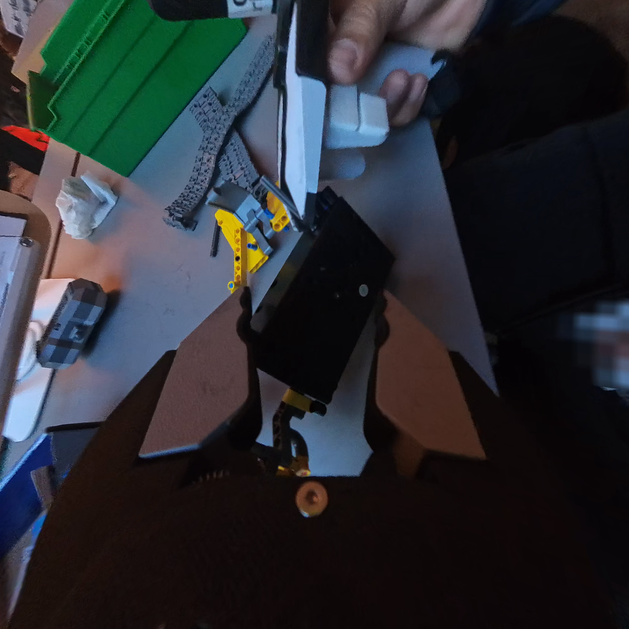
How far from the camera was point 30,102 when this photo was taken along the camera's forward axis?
0.342 m

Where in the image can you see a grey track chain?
(211, 146)

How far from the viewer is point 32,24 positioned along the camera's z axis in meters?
0.587

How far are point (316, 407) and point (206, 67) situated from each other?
0.457 metres

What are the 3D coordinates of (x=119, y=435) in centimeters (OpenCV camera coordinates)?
(-4.8, 3.0, 6.4)

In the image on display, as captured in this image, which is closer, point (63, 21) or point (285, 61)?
point (285, 61)

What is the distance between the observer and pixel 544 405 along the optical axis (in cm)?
21.9

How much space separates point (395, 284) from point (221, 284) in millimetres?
166

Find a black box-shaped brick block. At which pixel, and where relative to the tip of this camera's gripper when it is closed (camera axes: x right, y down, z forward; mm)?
(323, 306), offset (5, 11, -7)

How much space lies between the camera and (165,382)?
0.078 m

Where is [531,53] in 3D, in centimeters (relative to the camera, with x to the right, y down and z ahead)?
(36.0, -43.3, 43.8)

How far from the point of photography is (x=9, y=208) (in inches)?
12.83

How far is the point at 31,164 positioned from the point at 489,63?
2689 mm

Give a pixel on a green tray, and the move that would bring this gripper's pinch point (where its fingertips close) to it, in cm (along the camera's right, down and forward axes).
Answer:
(136, 85), offset (-22.1, -27.0, 17.5)

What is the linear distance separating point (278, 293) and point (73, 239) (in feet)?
1.597

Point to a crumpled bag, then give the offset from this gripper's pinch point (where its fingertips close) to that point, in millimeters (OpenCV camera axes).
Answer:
[81,204], offset (-341, -146, 234)

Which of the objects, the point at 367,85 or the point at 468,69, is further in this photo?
the point at 468,69

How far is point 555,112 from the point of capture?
1.432 feet

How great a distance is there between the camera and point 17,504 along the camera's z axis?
0.878 ft

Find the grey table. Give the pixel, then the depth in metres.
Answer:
(153, 306), 0.299 metres

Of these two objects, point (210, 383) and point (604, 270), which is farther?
point (604, 270)

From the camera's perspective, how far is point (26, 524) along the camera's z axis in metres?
0.290
